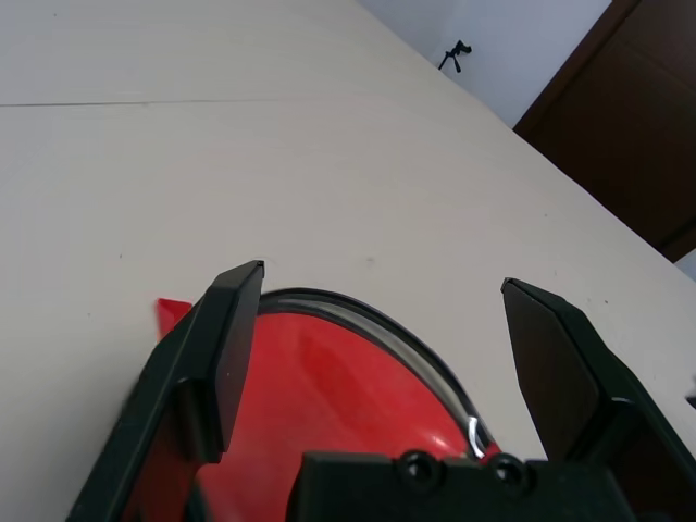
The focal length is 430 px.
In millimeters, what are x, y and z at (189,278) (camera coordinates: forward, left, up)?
(251, 92, -9)

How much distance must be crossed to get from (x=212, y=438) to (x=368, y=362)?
18.1 cm

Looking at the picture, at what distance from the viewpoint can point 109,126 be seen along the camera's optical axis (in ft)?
1.010

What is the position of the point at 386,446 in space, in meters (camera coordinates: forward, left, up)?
(0.228, -0.021, -0.098)

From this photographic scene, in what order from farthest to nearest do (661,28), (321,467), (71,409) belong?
(661,28), (71,409), (321,467)

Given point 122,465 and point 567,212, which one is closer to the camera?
point 122,465

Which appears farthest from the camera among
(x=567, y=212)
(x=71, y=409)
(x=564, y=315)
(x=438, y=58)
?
(x=438, y=58)

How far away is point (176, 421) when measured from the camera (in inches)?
3.02

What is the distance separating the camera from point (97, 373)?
0.198 m

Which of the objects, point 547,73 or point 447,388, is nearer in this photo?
point 447,388

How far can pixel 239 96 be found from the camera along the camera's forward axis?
412 millimetres

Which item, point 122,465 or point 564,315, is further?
point 564,315

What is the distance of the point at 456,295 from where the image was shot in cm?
35.2

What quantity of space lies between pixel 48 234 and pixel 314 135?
0.254 metres

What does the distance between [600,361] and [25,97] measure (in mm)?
366

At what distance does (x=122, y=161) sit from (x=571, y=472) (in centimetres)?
31.1

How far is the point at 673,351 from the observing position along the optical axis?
17.50 inches

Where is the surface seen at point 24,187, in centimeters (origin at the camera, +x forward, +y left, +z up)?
(24.5, 18.5, 4.3)

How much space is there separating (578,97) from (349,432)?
4.782 feet

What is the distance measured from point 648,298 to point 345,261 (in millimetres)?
403

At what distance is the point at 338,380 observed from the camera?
24.4 cm

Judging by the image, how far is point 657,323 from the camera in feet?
1.547

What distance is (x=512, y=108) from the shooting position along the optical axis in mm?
1511
